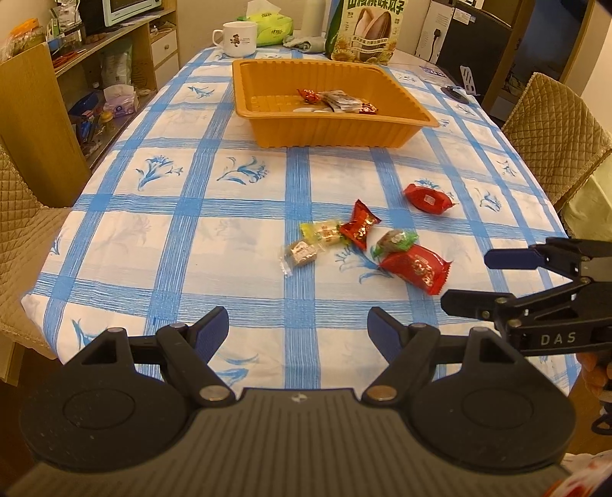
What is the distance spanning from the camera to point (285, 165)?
0.34m

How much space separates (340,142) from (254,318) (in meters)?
0.26

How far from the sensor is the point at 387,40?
0.59 m

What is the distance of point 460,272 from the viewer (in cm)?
28.0

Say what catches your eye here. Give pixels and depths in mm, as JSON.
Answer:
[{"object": "table", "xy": [160, 229], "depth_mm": 269}, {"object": "orange tray", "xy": [333, 130], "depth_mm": 345}]

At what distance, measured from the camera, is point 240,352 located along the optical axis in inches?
8.27

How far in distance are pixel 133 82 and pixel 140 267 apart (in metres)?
1.23

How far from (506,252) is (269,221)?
0.23 meters

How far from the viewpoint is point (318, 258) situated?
0.27 m

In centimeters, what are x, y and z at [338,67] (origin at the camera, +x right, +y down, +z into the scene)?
(7.1, -31.3, 43.8)

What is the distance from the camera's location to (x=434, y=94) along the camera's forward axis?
0.59 meters

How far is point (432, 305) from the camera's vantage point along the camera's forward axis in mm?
253

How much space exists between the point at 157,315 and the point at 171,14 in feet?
4.93

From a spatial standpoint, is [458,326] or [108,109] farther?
[108,109]

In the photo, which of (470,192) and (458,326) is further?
(470,192)

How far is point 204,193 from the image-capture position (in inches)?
11.90

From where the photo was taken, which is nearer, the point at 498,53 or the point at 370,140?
the point at 370,140

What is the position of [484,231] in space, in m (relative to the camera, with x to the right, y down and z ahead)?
(0.250, -0.014, 0.325)
